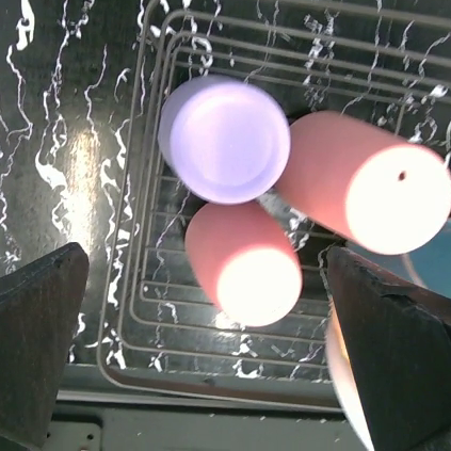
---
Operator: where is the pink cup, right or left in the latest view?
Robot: right
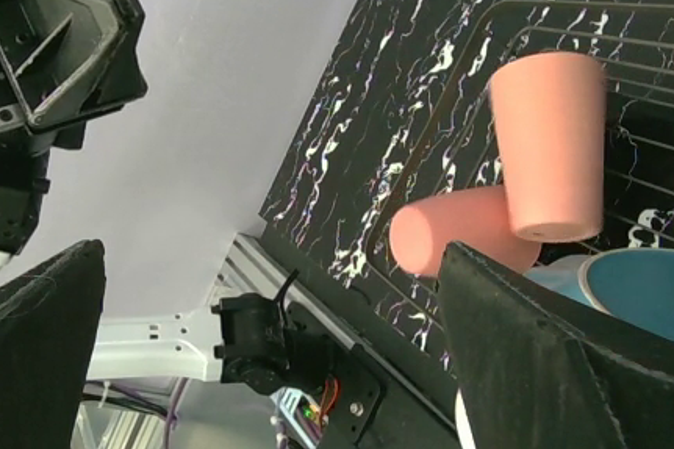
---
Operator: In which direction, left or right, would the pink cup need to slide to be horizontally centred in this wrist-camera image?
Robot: left
